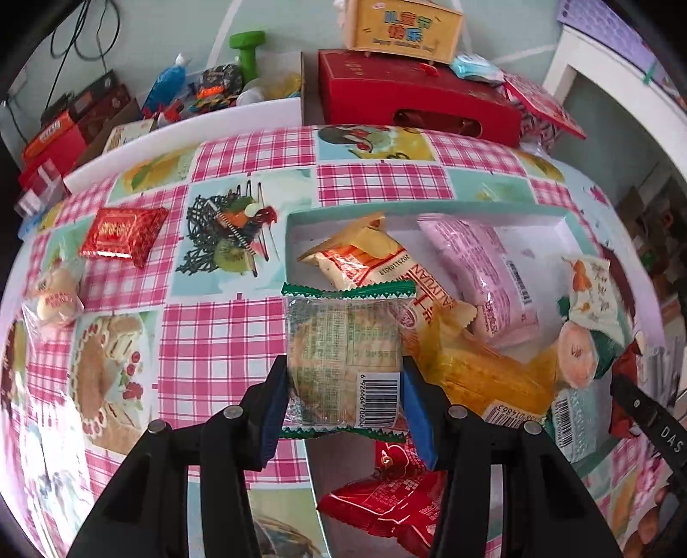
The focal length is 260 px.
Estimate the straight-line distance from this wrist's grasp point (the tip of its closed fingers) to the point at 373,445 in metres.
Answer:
0.058

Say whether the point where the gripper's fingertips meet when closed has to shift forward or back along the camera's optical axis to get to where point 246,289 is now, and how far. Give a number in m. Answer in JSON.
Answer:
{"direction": "forward", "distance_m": 0.049}

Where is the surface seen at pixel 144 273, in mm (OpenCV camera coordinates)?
(-169, -19, 178)

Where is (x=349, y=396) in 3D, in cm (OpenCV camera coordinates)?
(0.3, 4.2, 10.3)

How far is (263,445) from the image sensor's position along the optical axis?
68 mm

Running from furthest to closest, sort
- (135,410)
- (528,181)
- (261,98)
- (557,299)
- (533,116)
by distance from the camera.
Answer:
1. (533,116)
2. (261,98)
3. (528,181)
4. (557,299)
5. (135,410)

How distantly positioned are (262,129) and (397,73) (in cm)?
23.3

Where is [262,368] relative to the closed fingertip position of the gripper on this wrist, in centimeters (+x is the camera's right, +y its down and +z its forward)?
(-5.0, 1.2, 2.6)

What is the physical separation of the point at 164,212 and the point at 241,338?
0.485 feet

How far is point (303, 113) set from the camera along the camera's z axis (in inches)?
10.14

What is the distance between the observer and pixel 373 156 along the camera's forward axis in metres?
0.228

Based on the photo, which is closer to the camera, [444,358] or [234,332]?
[444,358]

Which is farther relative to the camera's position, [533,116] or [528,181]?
[533,116]

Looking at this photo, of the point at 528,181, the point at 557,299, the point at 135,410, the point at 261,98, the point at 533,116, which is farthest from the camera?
the point at 533,116

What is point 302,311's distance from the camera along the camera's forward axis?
0.115 metres

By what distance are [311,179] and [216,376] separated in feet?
0.574

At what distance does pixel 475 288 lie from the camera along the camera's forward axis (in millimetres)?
150

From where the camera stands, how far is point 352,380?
0.343 ft

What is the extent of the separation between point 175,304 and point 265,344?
0.079 metres

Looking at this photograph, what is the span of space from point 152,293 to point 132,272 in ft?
0.125

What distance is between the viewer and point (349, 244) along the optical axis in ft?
0.500

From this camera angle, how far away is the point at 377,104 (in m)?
0.291

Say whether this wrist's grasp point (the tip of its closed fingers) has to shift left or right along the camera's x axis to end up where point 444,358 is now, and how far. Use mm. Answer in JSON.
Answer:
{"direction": "right", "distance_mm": 48}

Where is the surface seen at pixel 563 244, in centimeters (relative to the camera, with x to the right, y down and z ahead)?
(24.1, -5.6, 20.9)

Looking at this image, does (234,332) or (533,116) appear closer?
(234,332)

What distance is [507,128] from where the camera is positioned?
1.038 feet

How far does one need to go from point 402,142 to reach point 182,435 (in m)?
0.292
